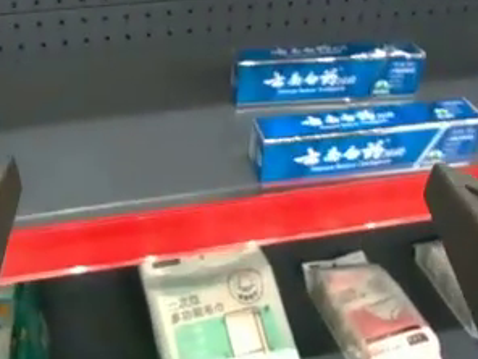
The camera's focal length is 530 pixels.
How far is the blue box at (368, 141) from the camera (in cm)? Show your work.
Real size ≈ 5.1 cm
Opposite edges: (366, 107), (371, 171)
Size in the image = √((371 - 366)² + (171 - 107)²) = 64 px
Depth = focal length · real size / size in the image = 530 · 5.1 / 64 = 42.2 cm
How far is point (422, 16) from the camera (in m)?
0.673
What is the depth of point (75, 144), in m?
0.465
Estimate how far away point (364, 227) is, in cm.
43.1
